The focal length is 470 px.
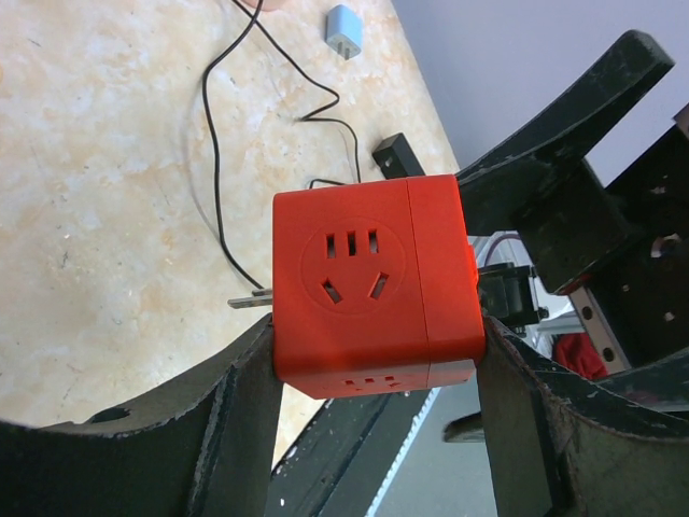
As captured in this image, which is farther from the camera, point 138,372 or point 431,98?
point 431,98

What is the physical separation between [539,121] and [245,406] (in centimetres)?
15.3

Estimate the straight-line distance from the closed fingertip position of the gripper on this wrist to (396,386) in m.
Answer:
0.022

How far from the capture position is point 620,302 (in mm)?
184

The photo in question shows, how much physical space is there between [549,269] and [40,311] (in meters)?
0.296

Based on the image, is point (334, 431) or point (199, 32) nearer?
point (199, 32)

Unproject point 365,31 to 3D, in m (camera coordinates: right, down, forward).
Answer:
(0.029, -0.306, 0.625)

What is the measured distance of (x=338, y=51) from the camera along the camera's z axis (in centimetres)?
56.6

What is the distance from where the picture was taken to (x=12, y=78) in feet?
1.010

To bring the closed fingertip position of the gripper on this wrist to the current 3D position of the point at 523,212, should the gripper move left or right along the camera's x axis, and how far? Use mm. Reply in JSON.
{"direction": "right", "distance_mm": 73}

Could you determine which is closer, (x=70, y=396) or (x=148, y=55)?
(x=70, y=396)

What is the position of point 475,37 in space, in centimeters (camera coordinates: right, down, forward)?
(20.7, -34.9, 71.5)

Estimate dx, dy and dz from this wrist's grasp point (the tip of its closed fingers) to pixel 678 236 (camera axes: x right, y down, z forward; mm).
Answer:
(115, -28, 17)

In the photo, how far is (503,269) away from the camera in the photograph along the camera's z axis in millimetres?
515

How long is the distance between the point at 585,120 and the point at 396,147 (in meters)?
0.416

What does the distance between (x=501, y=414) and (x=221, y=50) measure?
0.425 m

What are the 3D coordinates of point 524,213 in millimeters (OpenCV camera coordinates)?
(86, -21, 216)

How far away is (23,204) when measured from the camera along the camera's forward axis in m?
0.301

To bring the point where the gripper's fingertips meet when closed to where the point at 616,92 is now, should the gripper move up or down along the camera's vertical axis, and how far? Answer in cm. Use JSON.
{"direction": "up", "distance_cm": 8.1}

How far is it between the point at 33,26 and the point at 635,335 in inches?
15.70

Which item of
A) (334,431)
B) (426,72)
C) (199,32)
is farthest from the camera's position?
(426,72)

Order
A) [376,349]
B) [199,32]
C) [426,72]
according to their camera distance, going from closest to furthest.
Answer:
[376,349] → [199,32] → [426,72]

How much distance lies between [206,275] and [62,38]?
0.193m

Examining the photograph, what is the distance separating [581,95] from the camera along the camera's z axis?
173mm

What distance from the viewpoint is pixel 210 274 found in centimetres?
38.8

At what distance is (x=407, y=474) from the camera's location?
20.57 inches

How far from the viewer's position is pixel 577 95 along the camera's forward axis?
0.174m
